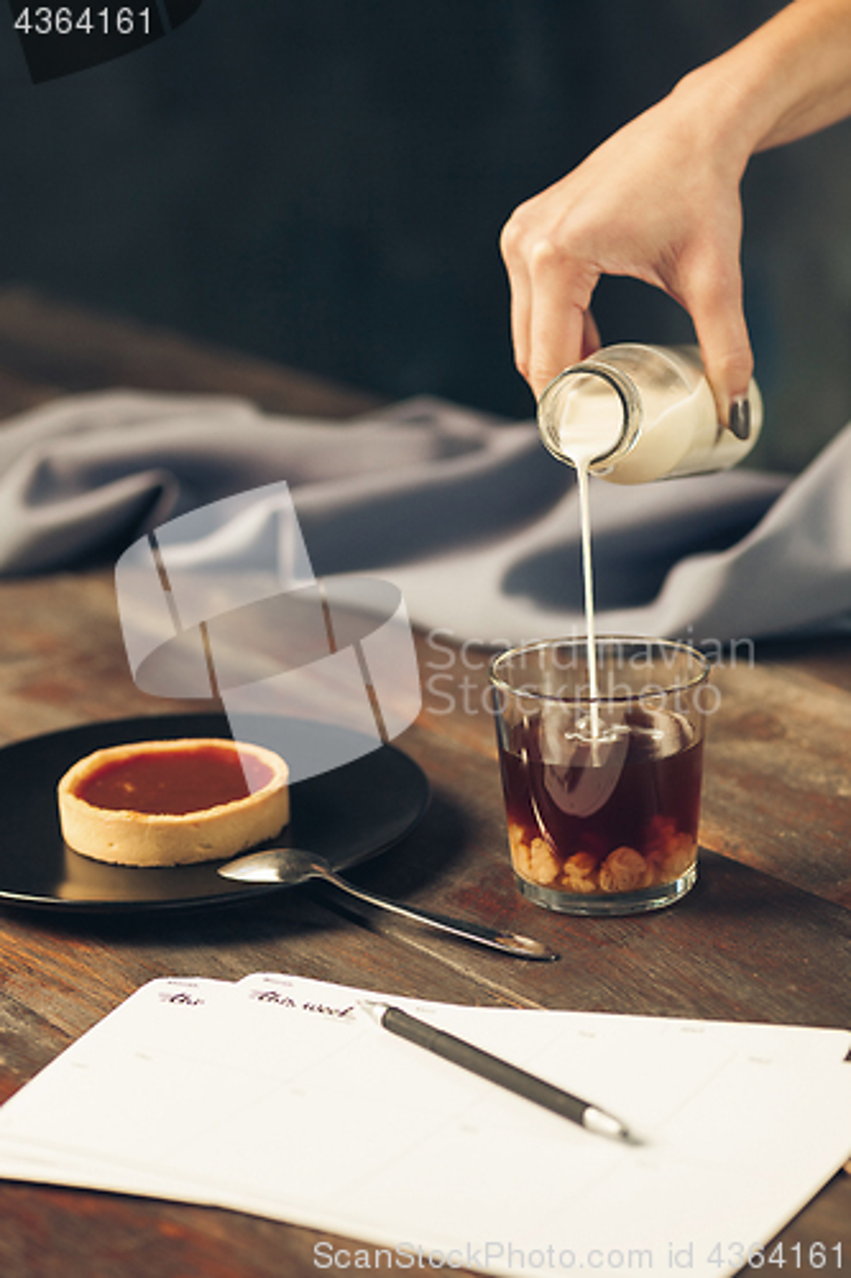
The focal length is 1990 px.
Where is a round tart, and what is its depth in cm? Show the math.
Location: (172, 801)
Opposite edges: (60, 811), (287, 791)
Apparent size = √((287 − 60)² + (811 − 791)²) = 228 px
Physical size ≈ 8.9 cm
Distance from the camera = focal length × physical size / apparent size = 1990 × 8.9 / 228 = 77.7 cm
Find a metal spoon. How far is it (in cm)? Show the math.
Location: (323, 870)
Opposite edges: (228, 862), (555, 957)
Apparent size = √((555 − 228)² + (957 − 862)²) = 341 px
Physical size ≈ 12.7 cm
Distance from the camera = focal length × physical size / apparent size = 1990 × 12.7 / 341 = 74.1 cm
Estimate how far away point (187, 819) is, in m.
0.755
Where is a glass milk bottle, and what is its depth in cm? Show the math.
Location: (640, 415)
Opposite edges: (540, 405), (760, 425)
Apparent size = √((760 − 540)² + (425 − 405)²) = 221 px
Physical size ≈ 9.2 cm
Distance from the camera = focal length × physical size / apparent size = 1990 × 9.2 / 221 = 82.8 cm
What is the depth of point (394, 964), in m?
0.705
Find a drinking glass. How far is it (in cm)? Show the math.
Location: (601, 770)
Opposite edges: (599, 640), (606, 913)
Apparent size = √((606 − 599)² + (913 − 640)²) = 273 px
Physical size ≈ 10.1 cm
Distance from the camera = focal length × physical size / apparent size = 1990 × 10.1 / 273 = 73.6 cm
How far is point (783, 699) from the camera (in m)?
0.966
